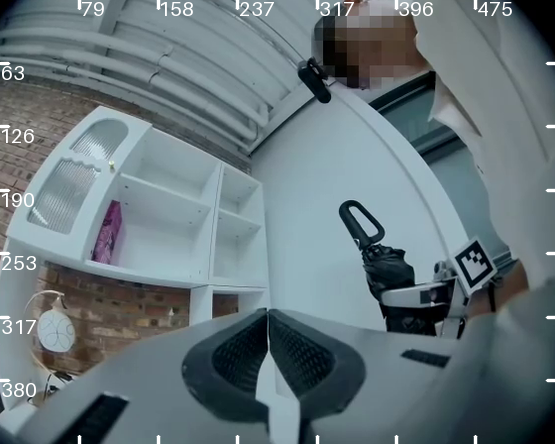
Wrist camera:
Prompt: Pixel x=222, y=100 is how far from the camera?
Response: That's 92.9 cm.

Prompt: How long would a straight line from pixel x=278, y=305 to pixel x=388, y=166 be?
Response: I get 97.1 cm.

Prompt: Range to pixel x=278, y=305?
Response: It's 82.0 cm away.

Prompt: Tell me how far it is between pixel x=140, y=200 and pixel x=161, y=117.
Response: Around 101.4 cm.

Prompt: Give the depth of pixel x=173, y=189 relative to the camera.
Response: 74.6 cm from the camera.

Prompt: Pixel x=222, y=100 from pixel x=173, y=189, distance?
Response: That's roughly 78.0 cm.

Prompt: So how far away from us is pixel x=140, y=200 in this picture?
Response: The camera is 44.6 cm from pixel x=140, y=200.

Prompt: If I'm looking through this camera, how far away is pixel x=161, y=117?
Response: 90.7 cm, roughly.

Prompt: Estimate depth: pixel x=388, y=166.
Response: 64.2 cm from the camera.

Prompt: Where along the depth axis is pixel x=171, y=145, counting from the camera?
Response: Approximately 58.9 cm.

